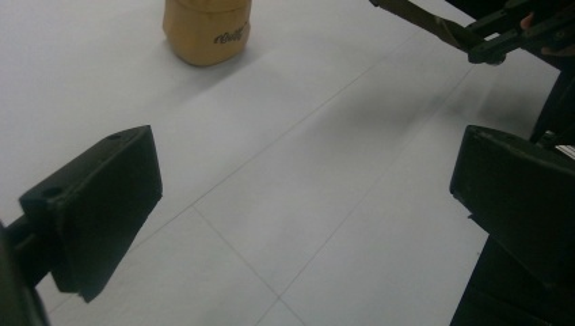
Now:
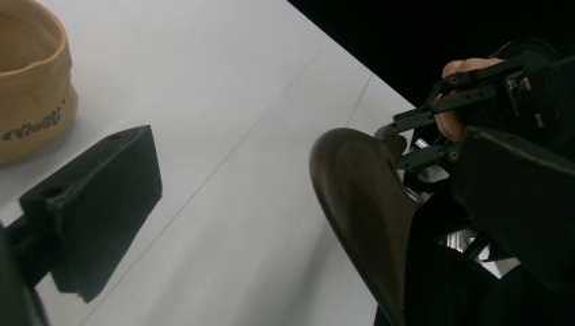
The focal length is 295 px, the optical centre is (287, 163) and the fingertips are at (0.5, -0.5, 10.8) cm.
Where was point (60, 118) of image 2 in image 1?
[241, 36]
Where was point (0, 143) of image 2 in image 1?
[212, 44]
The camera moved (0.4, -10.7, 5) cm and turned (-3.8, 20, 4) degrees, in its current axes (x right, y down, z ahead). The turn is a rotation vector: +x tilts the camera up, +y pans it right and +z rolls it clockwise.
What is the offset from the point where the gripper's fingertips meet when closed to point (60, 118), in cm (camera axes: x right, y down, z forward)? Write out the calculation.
In image 1: (241, 36)
Lens distortion: small
Corrected for the turn = (241, 36) rotated by (3.8, -20, -4) degrees = (109, 1)
Disparity in y = 1 - 118 = -117 px
Pixels from centre = 1 - 163 = -162 px
Depth = (focal length * move down - pixels from centre * move ahead) / disparity = (295 * (-10.7) - (-162) * 5) / (-117) = (-3156.5 - (-810)) / (-117) = -2346.5 / (-117) = 20.1 cm
Right of the camera: about -15.7 cm
Down from the camera: about -3.1 cm
From the fingertips = (right, down, depth) - fingertips = (-15.7, -3.1, 20.1) - (0.5, -0.5, 10.8) = (-16.2, -2.6, 9.3) cm
Between the fingers? no
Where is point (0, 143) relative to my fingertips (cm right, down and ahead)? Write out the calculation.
In image 1: (212, 44)
Lens distortion: small
Corrected for the turn = (212, 44) rotated by (3.8, -20, -4) degrees = (69, 7)
Disparity in y = 7 - 143 = -136 px
Pixels from centre = 7 - 163 = -156 px
Depth = (focal length * move down - pixels from centre * move ahead) / disparity = (295 * (-10.7) - (-156) * 5) / (-136) = (-3156.5 - (-780)) / (-136) = -2376.5 / (-136) = 17.5 cm
Right of the camera: about -17.2 cm
Down from the camera: about -1.2 cm
From the fingertips = (right, down, depth) - fingertips = (-17.2, -1.2, 17.5) - (0.5, -0.5, 10.8) = (-17.7, -0.7, 6.7) cm
Between the fingers? no
